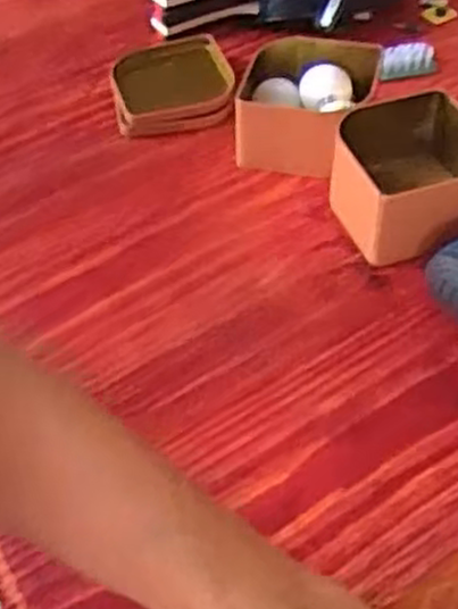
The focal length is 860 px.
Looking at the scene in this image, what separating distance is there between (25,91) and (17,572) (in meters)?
0.450

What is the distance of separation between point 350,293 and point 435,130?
15.8 centimetres

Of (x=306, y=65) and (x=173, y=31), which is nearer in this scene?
(x=306, y=65)

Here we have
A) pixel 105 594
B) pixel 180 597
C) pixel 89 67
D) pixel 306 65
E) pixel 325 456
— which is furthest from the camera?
pixel 89 67

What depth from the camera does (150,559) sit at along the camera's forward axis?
1.039 ft

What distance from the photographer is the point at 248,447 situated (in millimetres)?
511

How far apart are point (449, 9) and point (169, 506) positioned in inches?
25.51

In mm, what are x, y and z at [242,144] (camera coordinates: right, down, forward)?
(11, -124, 663)

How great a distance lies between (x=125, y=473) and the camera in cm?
32.7

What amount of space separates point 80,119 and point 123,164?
0.246 feet

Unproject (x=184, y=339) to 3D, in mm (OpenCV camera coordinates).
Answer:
(-29, 22, 565)

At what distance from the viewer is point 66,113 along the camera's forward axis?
0.735 meters

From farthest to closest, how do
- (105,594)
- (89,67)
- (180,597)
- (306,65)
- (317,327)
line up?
(89,67), (306,65), (317,327), (105,594), (180,597)

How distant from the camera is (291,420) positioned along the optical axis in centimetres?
52.0

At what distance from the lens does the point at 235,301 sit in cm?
57.8

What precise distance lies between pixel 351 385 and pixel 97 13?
0.505 m

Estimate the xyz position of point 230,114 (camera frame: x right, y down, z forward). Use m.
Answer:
(0.001, -0.157, 0.705)

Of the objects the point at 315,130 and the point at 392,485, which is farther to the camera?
the point at 315,130

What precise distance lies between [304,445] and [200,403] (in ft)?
0.221

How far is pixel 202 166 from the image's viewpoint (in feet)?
2.228

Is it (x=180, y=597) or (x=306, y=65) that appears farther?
(x=306, y=65)

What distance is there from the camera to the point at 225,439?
51.7cm

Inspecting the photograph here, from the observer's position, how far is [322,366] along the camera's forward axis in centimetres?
54.0
